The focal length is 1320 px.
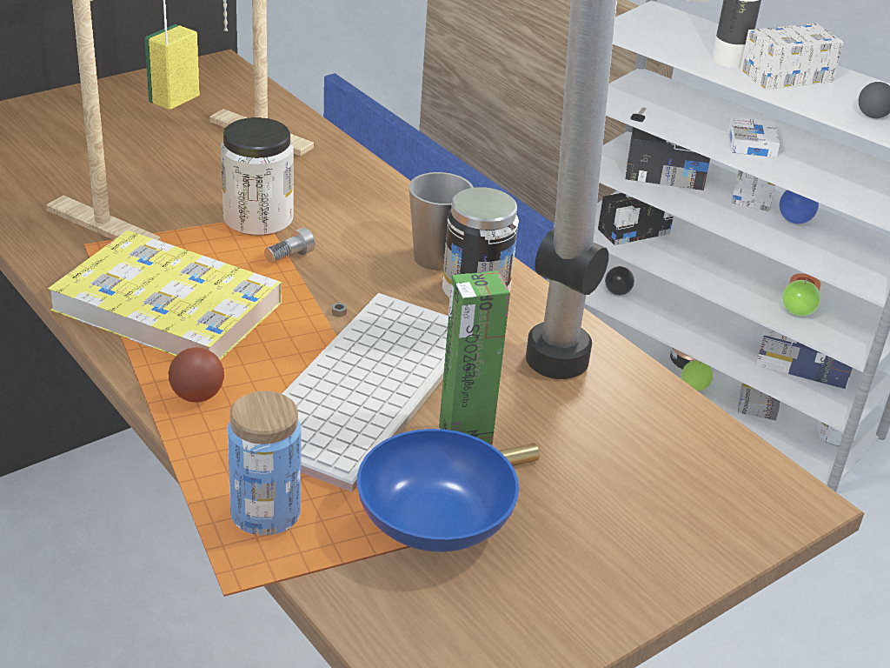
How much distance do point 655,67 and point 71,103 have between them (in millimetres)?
1140

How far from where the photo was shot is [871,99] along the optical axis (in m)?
2.03

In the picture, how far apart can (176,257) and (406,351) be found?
30.7cm

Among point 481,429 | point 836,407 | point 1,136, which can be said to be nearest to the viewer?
point 481,429

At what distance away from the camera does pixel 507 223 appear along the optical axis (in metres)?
1.48

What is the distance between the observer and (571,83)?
1.24m

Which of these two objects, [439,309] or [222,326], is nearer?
[222,326]

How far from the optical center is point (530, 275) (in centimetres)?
160.8

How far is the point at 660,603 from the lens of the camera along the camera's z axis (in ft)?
3.89

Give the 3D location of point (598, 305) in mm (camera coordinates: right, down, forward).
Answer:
(295, -54, 2531)

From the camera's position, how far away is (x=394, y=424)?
133.6 centimetres

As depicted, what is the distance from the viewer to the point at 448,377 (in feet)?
4.26

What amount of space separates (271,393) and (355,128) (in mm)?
1984

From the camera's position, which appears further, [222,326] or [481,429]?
[222,326]

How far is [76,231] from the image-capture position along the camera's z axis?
1.62m

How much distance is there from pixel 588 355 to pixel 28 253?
67.9 centimetres

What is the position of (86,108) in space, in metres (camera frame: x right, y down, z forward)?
(-0.414, -0.261, 1.519)

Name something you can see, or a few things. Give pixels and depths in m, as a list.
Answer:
- keyboard (367, 386): 1.377 m
